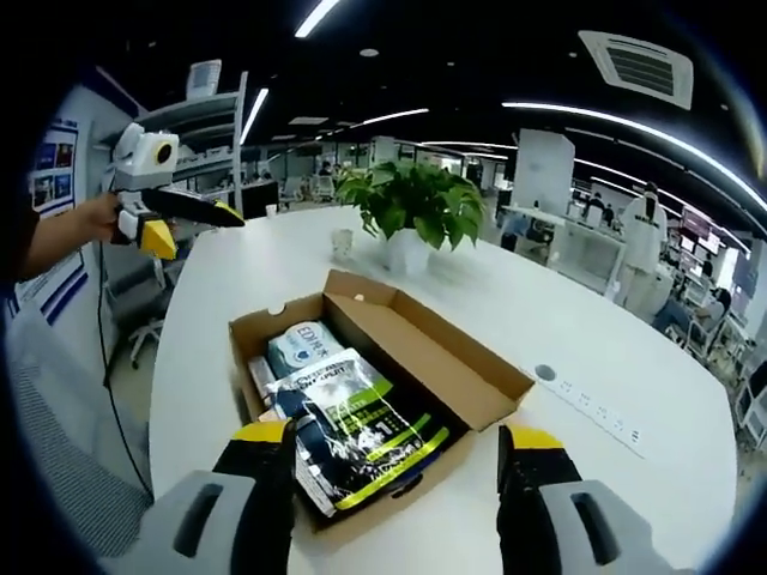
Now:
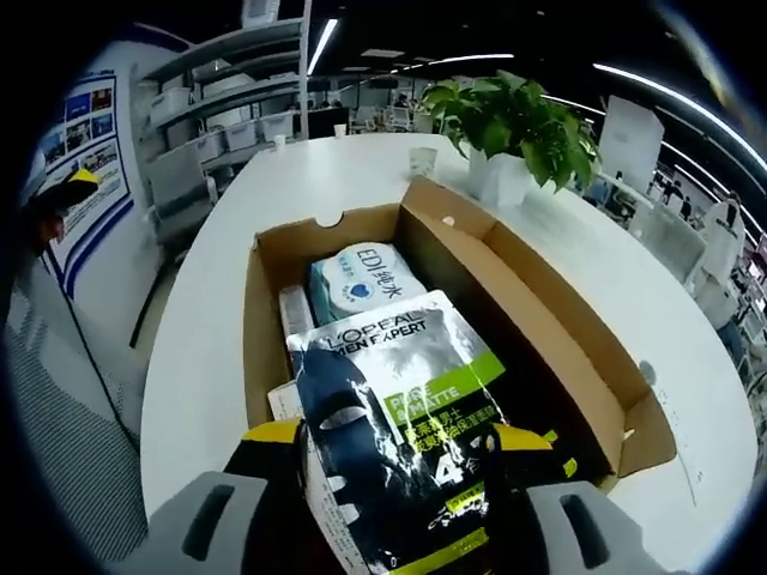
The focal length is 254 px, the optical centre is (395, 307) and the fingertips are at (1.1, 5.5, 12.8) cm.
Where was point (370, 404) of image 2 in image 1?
[317, 413]
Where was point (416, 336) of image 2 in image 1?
[339, 375]
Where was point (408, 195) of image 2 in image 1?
[328, 284]
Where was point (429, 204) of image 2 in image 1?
[343, 288]
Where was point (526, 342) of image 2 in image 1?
[406, 371]
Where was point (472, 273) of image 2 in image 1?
[370, 336]
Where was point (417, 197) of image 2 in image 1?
[334, 284]
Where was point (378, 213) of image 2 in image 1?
[308, 301]
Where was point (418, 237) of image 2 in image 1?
[337, 314]
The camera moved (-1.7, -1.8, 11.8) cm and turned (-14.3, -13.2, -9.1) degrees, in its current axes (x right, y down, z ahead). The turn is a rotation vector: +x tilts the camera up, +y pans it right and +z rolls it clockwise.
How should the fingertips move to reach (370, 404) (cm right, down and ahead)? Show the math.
Match in image 1: (317, 413)
Lens distortion: too large to triangulate
Estimated depth: about 12.6 cm
Right of the camera: about -1.3 cm
Down from the camera: about 5.1 cm
From the fingertips = (right, down, depth) - fingertips = (-1.3, 5.1, 12.6) - (1.1, 5.5, 12.8) = (-2.4, -0.4, -0.2) cm
Between the fingers? maybe
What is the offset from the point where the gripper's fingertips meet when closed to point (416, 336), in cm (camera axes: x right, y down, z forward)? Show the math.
Match in image 1: (339, 375)
Lens distortion: too large to triangulate
Estimated depth: about 16.1 cm
Right of the camera = (x - centre x) * depth / focal length = (416 - 395) * 16.1 / 254 = 1.3 cm
Down from the camera = (y - centre y) * depth / focal length = (336 - 307) * 16.1 / 254 = 1.8 cm
From the fingertips = (right, down, depth) - fingertips = (1.3, 1.8, 16.1) - (1.1, 5.5, 12.8) = (0.2, -3.7, 3.3) cm
Between the fingers? no
